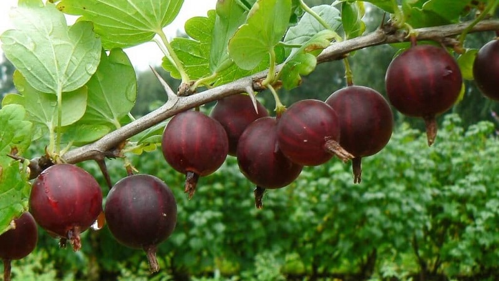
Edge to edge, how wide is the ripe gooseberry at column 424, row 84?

~18 millimetres

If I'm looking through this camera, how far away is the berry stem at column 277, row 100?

~213 millimetres

